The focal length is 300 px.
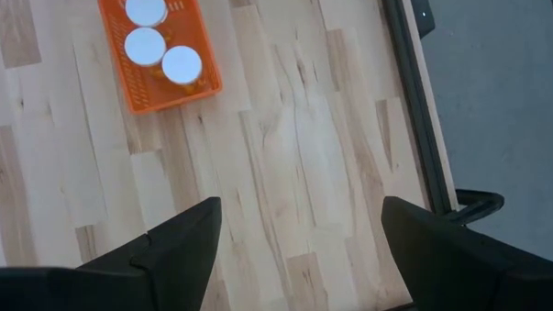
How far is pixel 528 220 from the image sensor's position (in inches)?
53.24

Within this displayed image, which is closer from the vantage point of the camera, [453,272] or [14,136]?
[453,272]

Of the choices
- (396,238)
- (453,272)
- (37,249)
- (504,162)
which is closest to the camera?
(453,272)

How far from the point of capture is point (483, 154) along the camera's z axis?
4.406 feet

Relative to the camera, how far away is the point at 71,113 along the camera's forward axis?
0.393 m

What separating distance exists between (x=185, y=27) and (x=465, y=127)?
1348 millimetres

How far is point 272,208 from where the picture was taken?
41.5 centimetres

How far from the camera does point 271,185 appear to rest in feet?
1.367

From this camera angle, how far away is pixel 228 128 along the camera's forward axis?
415 mm

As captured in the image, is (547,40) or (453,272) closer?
(453,272)

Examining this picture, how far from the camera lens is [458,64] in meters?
1.353

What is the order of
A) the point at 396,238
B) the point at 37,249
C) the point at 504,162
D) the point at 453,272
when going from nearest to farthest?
the point at 453,272
the point at 396,238
the point at 37,249
the point at 504,162

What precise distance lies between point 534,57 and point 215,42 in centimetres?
165.2

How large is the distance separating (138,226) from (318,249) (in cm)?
24.8

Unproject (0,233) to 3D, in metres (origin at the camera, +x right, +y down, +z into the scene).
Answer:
(-0.355, 0.100, 0.376)

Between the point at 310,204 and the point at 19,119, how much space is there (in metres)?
0.404

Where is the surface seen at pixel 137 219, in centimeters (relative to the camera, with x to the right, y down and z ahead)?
(-18.6, 8.6, 39.5)

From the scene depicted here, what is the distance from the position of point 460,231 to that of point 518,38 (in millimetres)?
1800

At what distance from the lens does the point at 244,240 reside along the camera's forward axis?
40.8 cm

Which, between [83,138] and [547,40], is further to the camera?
[547,40]

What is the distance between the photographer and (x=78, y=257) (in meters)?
0.384

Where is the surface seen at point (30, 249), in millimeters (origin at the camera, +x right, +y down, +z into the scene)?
(-318, 121, 378)

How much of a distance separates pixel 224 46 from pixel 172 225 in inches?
15.14
